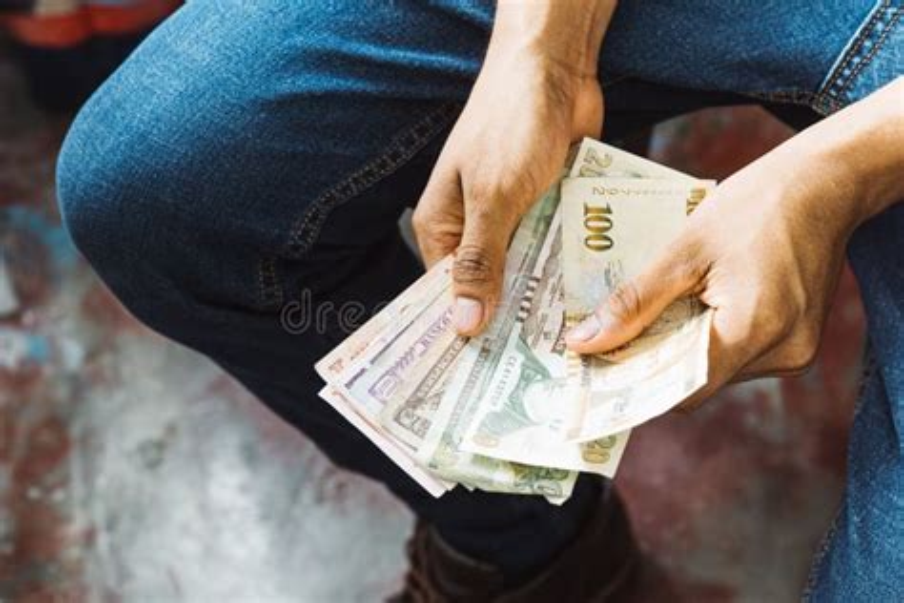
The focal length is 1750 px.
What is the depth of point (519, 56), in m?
0.768
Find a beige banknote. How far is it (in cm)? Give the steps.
Pixel: (542, 357)
Opposite edges: (519, 460), (603, 144)
Size in the image = sqrt((603 - 519)**2 + (460 - 144)**2) = 327 px
Real size ~ 14.3 cm
Distance = focal length * real size / size in the image = 1750 * 14.3 / 327 = 76.5 cm
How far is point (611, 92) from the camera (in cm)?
80.3
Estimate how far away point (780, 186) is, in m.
0.728
